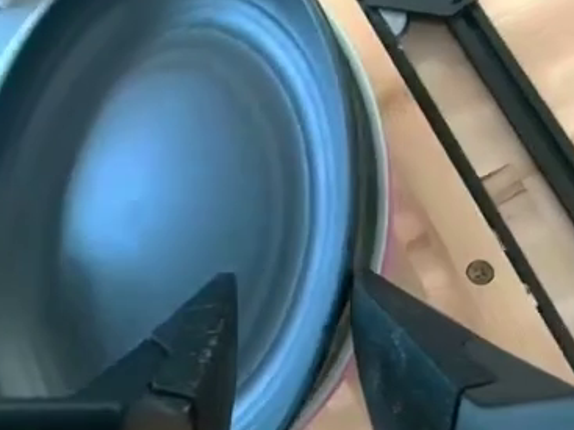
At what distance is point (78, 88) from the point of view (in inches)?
8.24

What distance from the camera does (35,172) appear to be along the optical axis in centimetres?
21.5

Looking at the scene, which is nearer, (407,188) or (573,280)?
(407,188)

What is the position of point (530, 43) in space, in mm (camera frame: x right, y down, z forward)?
(162, -115, 349)

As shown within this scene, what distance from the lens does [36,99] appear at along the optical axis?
0.700 feet

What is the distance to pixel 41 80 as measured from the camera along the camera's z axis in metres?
0.211

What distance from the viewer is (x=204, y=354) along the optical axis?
0.067 meters

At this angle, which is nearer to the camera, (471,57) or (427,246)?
(427,246)

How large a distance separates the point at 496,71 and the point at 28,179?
0.296m

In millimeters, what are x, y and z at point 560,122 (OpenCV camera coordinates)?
(175, -60, 338)

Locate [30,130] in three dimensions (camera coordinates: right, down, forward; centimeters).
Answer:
(-11.4, -3.8, 21.5)

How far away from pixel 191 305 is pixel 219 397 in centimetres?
1.7

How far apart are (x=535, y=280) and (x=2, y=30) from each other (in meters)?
2.008

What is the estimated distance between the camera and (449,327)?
0.080 m

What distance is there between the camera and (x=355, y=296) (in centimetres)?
9.7

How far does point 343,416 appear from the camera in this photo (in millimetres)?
198

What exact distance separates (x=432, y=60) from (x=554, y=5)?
0.083 meters

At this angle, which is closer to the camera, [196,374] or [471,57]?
[196,374]

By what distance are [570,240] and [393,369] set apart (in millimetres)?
296

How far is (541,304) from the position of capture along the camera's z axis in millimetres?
324

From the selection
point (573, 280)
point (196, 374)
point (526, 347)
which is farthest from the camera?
point (573, 280)

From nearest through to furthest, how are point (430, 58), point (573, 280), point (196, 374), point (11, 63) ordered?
point (196, 374), point (11, 63), point (573, 280), point (430, 58)

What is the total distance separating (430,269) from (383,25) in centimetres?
23.7
